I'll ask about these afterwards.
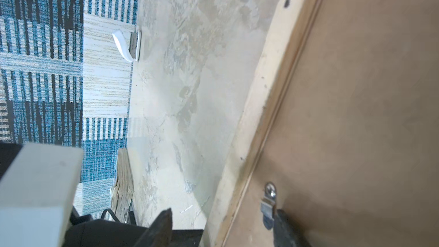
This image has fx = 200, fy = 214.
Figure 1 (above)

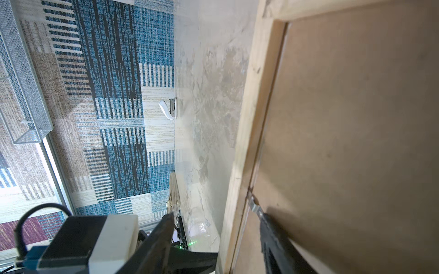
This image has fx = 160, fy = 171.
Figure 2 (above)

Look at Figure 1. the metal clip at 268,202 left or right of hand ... right
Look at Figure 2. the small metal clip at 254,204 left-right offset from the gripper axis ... 27 millimetres right
